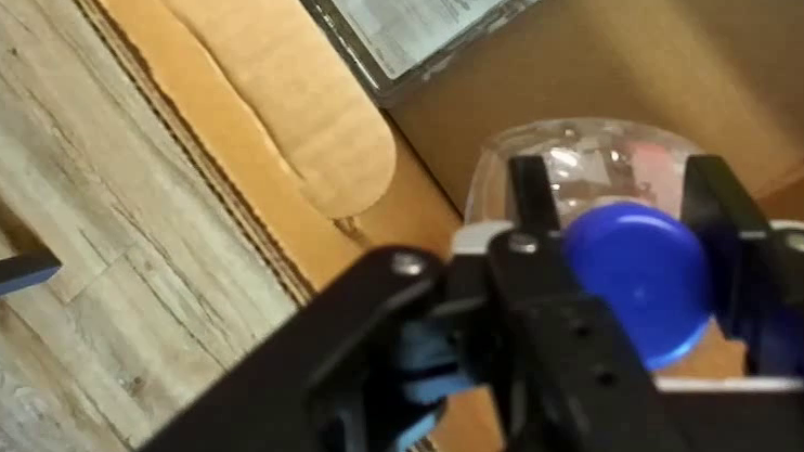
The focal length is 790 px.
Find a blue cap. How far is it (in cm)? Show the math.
Pixel: (634, 254)
Opposite edges: (596, 208), (701, 338)
Size in the image = √((701 - 596)² + (338 - 208)²) = 167 px
Real size ≈ 3.1 cm
Distance from the camera = focal length · real size / size in the image = 790 · 3.1 / 167 = 14.7 cm
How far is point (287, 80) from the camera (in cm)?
21.7
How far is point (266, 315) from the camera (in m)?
1.31
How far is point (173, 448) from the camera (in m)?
0.09
